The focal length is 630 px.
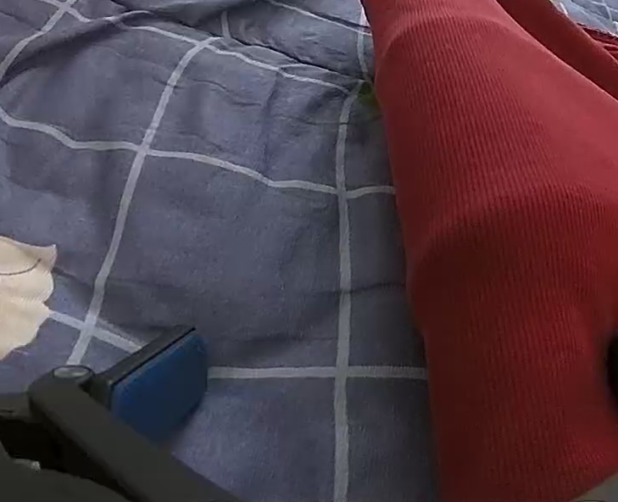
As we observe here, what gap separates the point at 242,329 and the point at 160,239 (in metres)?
0.04

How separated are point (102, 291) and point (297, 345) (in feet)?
0.18

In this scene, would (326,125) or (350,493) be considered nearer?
(350,493)

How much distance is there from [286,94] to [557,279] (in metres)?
0.14

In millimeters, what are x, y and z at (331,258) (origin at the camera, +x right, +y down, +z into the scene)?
(7, 2, 192)

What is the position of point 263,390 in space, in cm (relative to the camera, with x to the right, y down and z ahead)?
(-1.2, 3.5, 15.4)

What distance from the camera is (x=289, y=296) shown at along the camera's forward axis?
17.8 centimetres

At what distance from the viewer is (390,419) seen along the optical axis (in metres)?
0.15

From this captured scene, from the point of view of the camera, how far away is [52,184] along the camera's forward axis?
178 millimetres

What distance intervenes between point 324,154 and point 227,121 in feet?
0.12

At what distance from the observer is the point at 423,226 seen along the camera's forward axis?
155 mm

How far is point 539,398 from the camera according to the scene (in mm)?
124

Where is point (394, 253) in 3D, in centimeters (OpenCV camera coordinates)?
(2.6, 0.1, 19.2)

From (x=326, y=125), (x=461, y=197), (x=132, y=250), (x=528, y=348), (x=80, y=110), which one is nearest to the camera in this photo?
(x=528, y=348)

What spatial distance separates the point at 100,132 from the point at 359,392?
0.12 metres

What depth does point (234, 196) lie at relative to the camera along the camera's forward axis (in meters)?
0.20

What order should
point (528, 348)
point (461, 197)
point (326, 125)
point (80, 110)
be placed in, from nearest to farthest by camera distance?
point (528, 348)
point (461, 197)
point (80, 110)
point (326, 125)

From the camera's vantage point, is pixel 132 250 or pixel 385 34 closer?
pixel 132 250

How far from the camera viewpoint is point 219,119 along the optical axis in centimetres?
22.0

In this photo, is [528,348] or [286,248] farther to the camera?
[286,248]

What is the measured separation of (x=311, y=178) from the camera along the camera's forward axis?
8.43 inches

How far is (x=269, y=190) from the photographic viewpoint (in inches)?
8.05

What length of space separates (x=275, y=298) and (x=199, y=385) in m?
0.04
